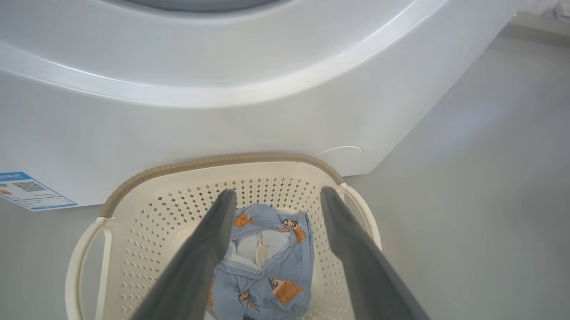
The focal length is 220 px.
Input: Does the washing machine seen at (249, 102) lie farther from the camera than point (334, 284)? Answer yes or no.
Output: No
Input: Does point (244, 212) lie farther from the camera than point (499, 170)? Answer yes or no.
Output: No
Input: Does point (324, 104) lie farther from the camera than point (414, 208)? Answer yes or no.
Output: No
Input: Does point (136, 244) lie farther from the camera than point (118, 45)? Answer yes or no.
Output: Yes
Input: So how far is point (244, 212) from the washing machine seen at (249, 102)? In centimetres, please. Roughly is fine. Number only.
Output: 21
